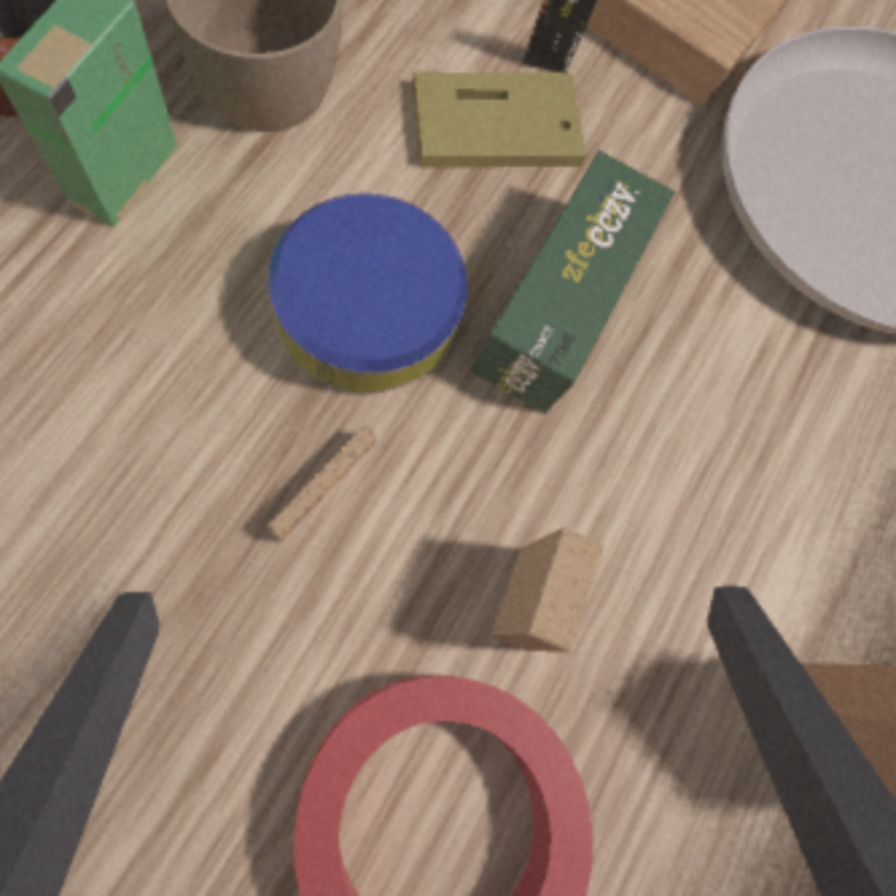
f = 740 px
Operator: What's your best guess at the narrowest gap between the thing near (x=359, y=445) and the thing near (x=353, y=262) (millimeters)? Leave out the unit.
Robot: 18
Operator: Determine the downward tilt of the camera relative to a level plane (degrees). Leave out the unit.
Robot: 73
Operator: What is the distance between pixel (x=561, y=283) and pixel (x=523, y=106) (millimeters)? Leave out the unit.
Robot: 123
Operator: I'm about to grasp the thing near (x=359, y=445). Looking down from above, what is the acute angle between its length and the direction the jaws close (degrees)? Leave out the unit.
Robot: 48
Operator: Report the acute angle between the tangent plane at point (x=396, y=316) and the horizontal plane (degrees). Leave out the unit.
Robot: 0
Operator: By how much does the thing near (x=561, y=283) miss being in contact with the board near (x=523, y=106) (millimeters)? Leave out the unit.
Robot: 22
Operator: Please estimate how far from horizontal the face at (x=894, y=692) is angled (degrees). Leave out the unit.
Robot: 90
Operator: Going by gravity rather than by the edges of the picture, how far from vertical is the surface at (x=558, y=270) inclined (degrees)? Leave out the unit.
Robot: 90
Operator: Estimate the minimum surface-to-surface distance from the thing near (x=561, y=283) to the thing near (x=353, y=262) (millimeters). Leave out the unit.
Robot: 14
